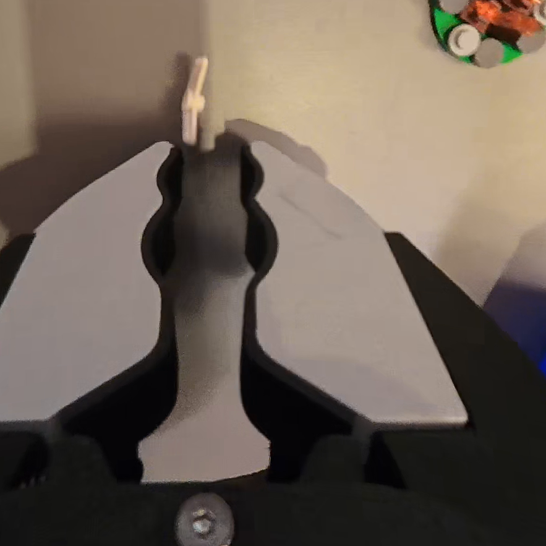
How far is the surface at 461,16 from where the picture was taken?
In camera coordinates, the surface at 461,16 has a depth of 0.128 m.

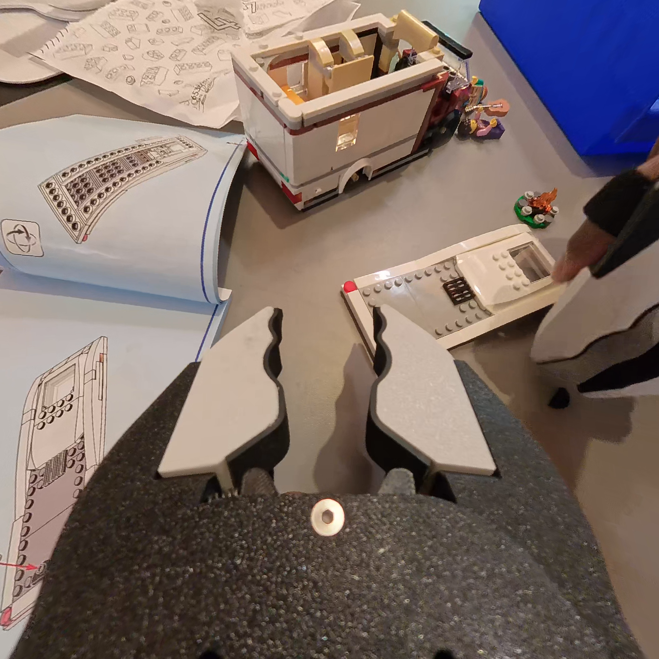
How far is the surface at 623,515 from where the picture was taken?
In camera coordinates, the surface at 623,515 has a depth of 0.152 m.

